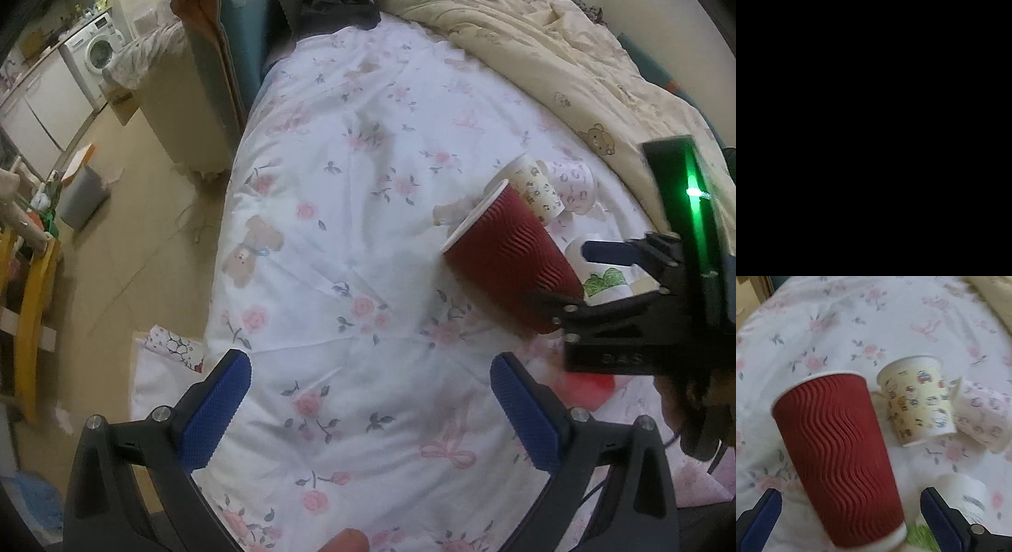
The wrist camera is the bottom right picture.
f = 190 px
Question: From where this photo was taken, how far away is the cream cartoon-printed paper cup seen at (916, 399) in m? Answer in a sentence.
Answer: Measured from the camera, the cream cartoon-printed paper cup seen at (916, 399) is 0.149 meters away.

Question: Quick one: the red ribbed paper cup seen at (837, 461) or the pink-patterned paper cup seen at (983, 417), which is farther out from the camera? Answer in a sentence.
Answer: Of the pink-patterned paper cup seen at (983, 417) and the red ribbed paper cup seen at (837, 461), the more distant from the viewpoint is the pink-patterned paper cup.

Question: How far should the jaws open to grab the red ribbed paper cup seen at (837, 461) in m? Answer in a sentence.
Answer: For the red ribbed paper cup seen at (837, 461), the width is 0.067 meters.

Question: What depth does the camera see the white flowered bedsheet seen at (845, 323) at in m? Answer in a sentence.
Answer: Looking through the camera, the white flowered bedsheet seen at (845, 323) is about 0.242 meters away.

